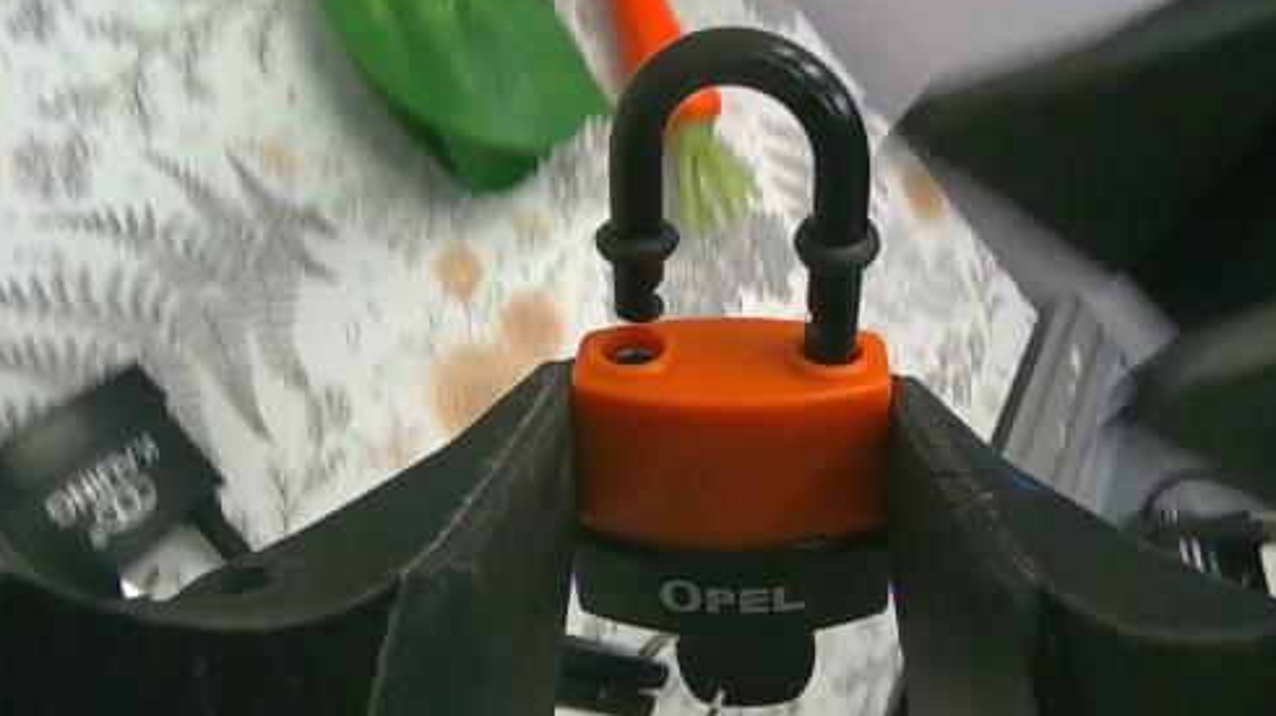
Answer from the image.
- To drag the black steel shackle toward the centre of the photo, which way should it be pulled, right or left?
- left
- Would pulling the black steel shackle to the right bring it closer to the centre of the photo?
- no
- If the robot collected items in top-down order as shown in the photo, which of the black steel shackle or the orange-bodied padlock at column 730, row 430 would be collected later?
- the orange-bodied padlock
